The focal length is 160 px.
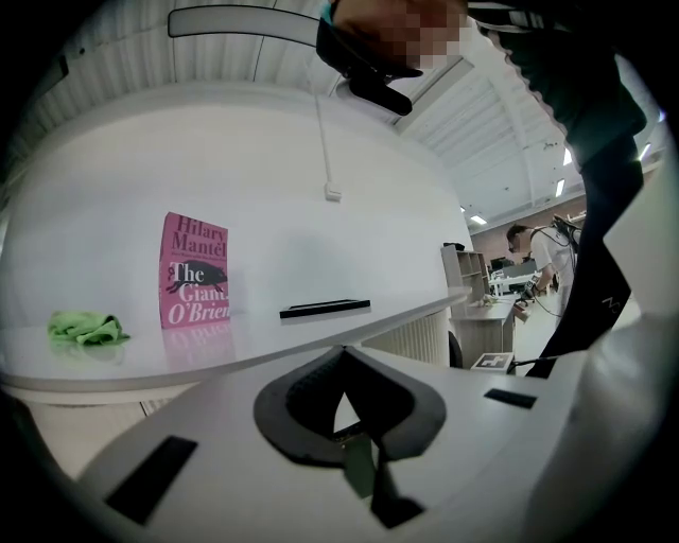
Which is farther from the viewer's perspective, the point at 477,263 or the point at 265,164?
the point at 477,263

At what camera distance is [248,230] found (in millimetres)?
607

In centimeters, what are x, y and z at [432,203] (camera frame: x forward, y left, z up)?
(132.7, -89.2, 61.5)

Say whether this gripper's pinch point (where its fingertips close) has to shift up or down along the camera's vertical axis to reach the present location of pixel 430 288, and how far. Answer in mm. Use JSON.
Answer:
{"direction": "down", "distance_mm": 99}

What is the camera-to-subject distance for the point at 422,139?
1.53 meters

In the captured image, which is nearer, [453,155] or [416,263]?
[416,263]

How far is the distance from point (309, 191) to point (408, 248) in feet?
2.38

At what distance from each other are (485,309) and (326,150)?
1.85 m

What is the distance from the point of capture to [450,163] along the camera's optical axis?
72.73 inches

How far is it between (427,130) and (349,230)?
1832 millimetres

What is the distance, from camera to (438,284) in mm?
1117

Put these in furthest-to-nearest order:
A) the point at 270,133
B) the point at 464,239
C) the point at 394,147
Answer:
the point at 464,239 > the point at 394,147 > the point at 270,133

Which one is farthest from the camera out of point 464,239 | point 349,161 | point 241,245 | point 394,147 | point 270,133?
point 464,239

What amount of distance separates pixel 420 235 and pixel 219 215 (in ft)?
4.11

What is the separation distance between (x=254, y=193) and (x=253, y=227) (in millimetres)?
172

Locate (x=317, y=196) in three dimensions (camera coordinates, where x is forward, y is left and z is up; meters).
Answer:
(0.783, 0.105, 0.369)

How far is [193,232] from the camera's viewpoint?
0.891 ft

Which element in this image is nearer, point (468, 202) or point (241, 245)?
point (241, 245)

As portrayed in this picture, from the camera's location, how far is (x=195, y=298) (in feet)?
0.87

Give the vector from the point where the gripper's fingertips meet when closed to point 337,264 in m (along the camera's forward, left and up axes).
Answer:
(0.650, 0.009, 0.069)

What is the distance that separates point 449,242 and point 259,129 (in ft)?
5.69

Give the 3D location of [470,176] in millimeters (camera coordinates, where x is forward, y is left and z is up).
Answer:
(2009, -2223, 1537)

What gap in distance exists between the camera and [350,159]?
37.31 inches

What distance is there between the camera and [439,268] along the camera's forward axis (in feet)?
3.82

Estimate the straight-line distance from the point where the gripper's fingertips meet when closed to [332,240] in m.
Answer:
0.69

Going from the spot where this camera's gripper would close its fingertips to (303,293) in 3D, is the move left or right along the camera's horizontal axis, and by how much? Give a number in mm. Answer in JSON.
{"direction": "left", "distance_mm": 152}

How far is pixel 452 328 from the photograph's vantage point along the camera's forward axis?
1.13 metres
